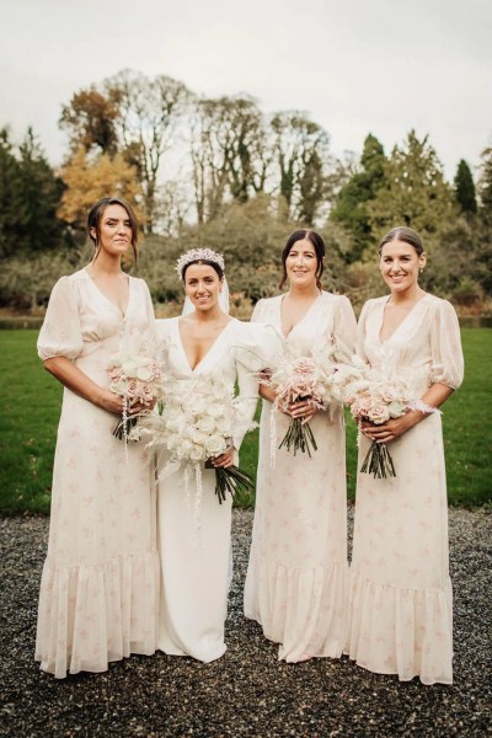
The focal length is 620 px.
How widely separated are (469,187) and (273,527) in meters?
43.0

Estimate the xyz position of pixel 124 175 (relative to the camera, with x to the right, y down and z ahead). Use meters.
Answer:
(-6.86, -10.97, 35.38)

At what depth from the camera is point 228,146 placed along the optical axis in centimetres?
3788

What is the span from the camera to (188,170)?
37719 millimetres

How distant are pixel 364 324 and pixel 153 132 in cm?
3842

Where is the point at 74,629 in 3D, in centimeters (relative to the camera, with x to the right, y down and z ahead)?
(-108, 164, 394)

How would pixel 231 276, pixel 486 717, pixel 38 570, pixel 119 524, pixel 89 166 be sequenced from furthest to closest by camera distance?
pixel 89 166, pixel 231 276, pixel 38 570, pixel 119 524, pixel 486 717

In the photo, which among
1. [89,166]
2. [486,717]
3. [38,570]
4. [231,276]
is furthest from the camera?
[89,166]

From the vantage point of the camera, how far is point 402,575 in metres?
4.03

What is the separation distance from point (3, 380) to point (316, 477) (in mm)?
12815

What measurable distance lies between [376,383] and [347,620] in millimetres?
1699

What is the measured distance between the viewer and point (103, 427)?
404 centimetres

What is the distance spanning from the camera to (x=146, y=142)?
128 feet

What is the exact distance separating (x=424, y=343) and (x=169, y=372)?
171cm

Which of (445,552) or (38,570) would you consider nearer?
(445,552)

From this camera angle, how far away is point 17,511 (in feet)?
24.4

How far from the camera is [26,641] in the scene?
4406 millimetres

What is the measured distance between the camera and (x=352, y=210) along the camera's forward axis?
41031mm

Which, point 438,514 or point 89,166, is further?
point 89,166

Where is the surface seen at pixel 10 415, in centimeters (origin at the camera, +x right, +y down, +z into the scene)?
(-455, 89, 1205)

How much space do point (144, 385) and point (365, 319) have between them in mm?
1647

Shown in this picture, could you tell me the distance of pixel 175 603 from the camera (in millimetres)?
4234

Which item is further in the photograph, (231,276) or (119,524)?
(231,276)
